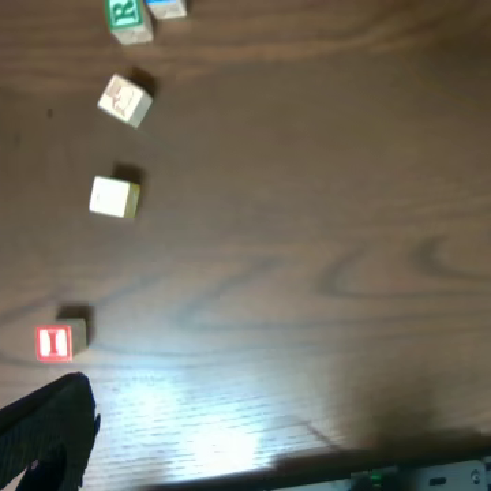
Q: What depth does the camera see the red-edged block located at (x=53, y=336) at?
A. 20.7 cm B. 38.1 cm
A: B
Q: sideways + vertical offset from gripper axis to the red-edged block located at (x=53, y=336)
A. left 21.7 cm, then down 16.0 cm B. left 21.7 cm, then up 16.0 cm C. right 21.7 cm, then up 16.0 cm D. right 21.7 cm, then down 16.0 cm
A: A
